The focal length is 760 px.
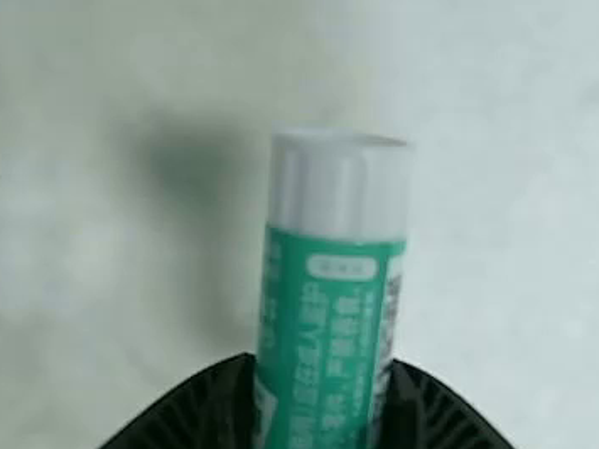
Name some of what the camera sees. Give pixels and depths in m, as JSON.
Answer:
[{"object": "green-and-white glue stick", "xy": [331, 265], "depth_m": 0.117}]

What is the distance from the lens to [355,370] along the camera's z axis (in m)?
0.120

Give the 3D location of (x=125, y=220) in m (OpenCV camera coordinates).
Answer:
(-0.035, -0.001, 0.158)

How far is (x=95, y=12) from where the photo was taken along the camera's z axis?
0.480ft

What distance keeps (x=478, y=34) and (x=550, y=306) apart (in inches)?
2.40

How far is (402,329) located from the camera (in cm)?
16.8

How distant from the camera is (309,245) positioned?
0.385ft

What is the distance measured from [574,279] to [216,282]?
0.078 m

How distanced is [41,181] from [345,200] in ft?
0.230

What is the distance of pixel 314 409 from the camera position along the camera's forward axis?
4.75 inches

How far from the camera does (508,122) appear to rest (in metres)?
0.154

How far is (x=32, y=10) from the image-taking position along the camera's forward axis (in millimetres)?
146

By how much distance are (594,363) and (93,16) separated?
0.422 feet

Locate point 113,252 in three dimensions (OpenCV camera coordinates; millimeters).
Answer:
(-38, 6, 160)

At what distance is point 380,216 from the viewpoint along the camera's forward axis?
11.7 centimetres
